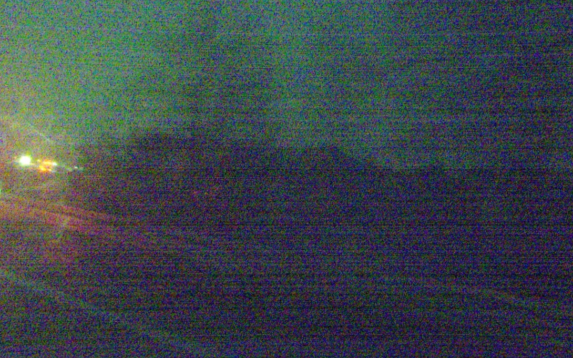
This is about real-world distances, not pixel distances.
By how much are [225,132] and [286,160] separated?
6.90 ft

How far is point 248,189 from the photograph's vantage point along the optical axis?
18117 millimetres

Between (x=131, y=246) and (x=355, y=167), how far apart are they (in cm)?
682

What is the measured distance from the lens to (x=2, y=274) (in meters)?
9.06

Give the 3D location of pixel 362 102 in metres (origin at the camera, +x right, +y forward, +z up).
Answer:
(2.34, 15.84, 2.24)

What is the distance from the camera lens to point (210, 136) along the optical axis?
16.2 meters

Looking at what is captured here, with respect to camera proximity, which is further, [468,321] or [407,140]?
[407,140]

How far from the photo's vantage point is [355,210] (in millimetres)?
15722

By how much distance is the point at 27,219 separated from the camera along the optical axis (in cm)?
1608

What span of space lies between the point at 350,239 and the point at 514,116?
194 inches

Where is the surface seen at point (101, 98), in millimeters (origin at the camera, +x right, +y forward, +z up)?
(-8294, 25536, 3467)

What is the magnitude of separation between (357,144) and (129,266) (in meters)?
7.90

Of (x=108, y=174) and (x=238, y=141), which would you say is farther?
(x=108, y=174)

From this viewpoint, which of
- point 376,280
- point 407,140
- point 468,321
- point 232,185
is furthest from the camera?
point 232,185

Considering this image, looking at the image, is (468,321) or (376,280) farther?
(376,280)

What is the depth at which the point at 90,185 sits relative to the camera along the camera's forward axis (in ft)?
83.5

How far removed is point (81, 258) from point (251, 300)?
201 inches

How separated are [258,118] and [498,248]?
8.47 m

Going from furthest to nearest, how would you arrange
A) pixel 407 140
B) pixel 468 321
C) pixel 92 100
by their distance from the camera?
pixel 92 100 → pixel 407 140 → pixel 468 321

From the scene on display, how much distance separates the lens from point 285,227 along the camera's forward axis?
1557cm

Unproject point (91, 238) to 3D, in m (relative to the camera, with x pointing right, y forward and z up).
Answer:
(-4.67, 13.39, -1.43)

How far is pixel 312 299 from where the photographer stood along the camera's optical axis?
336 inches

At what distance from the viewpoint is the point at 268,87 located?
55.9 feet
